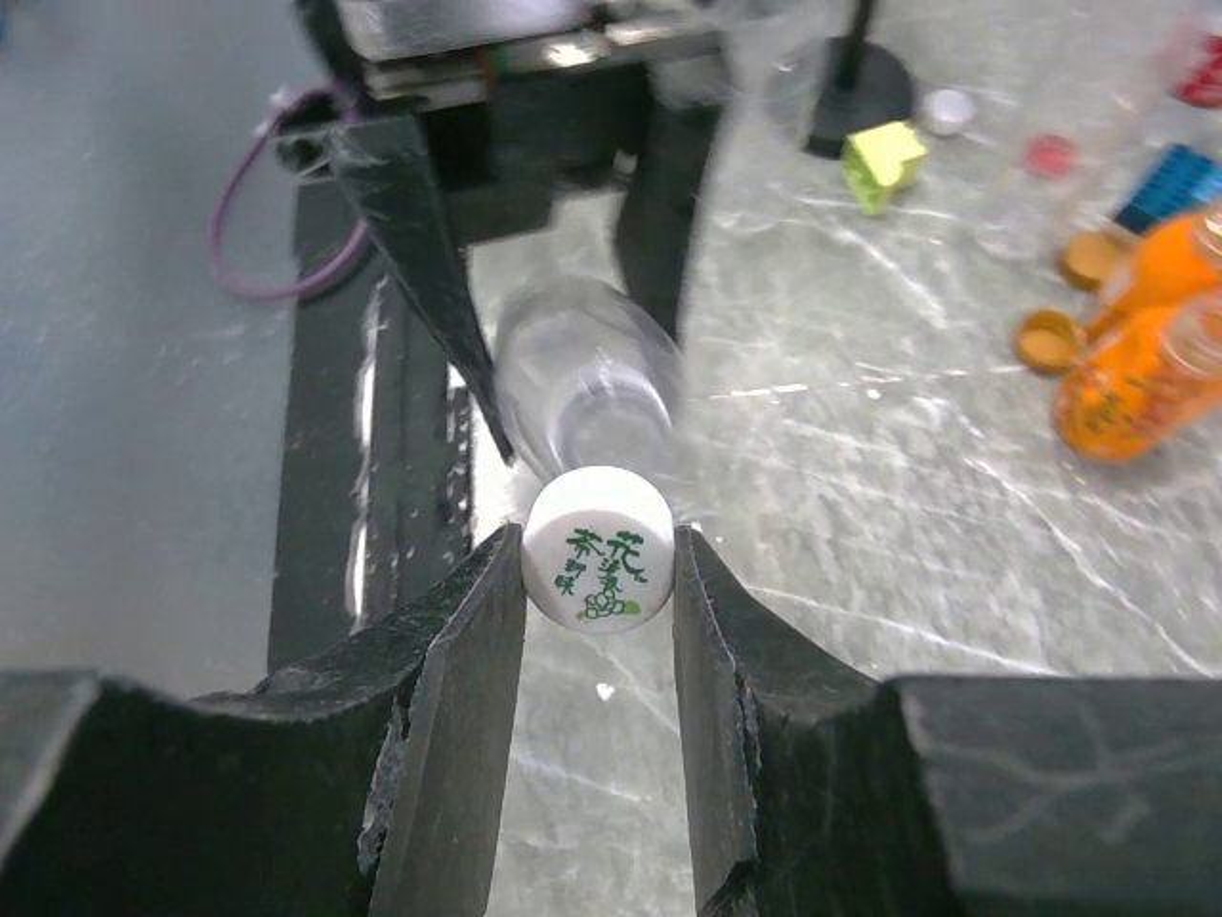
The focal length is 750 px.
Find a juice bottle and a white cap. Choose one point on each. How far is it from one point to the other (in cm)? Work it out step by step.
Juice bottle: pixel (1152, 377), depth: about 37.7 cm
White cap: pixel (600, 526), depth: about 13.5 cm
Difference across the image: about 27.7 cm
Depth difference = 37.7 - 13.5 = 24.2 cm
Straight-line distance = sqrt(difference across the image^2 + depth difference^2) = sqrt(27.7^2 + 24.2^2) = 36.8 cm
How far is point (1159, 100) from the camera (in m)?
0.50
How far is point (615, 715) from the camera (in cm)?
40.8
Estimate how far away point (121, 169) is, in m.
0.57
